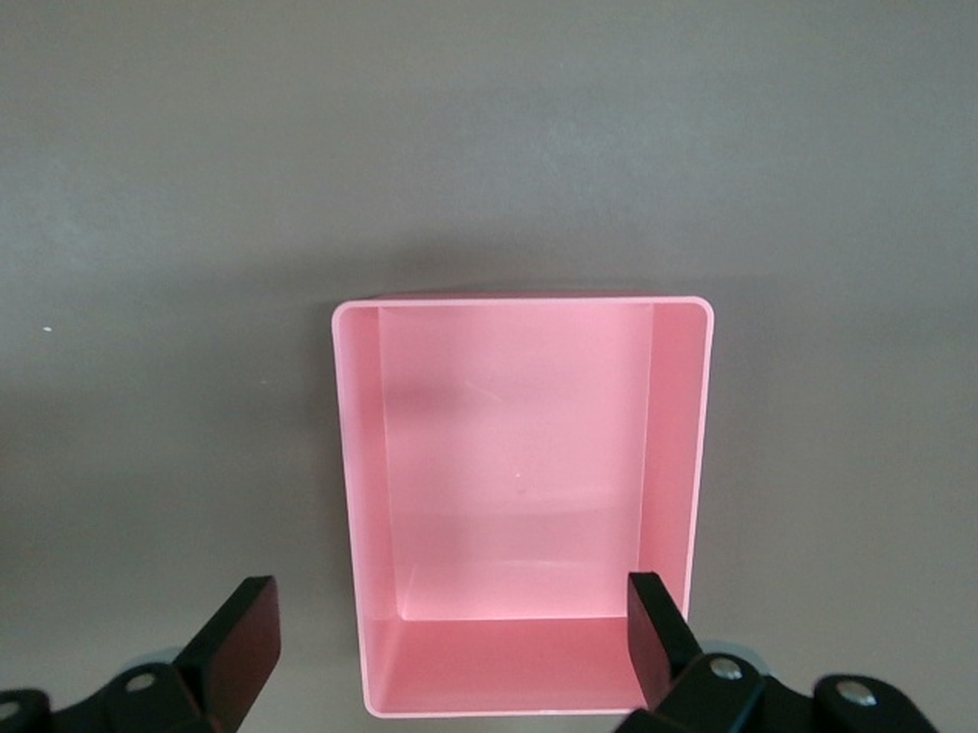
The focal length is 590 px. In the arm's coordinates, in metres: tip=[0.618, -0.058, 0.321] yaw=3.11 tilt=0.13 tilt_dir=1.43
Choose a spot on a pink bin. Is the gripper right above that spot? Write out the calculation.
Pink bin: at (524, 431)
Going straight down, the gripper lands at: (480, 346)
Error right in the image ≈ 0.036 m
Error up in the image ≈ -0.073 m
Image right, in the arm's axes = (cos(yaw), sin(yaw)) = (cos(3.11), sin(3.11)) = (-1.000, 0.032)
Image up, in the arm's axes = (-sin(yaw), cos(yaw)) = (-0.032, -1.000)
Move = error right × image right + error up × image up = 0.036 × (-1.000, 0.032) + (-0.073) × (-0.032, -1.000) = (-0.034, 0.074) m
New position = tip + move = (0.618, -0.058) + (-0.034, 0.074) = (0.584, 0.016) m
Distance to move = √((-0.034)² + 0.074²) = 0.081 m
Lined up (within 0.02 m)? 0.081 ≥ 0.02, so no
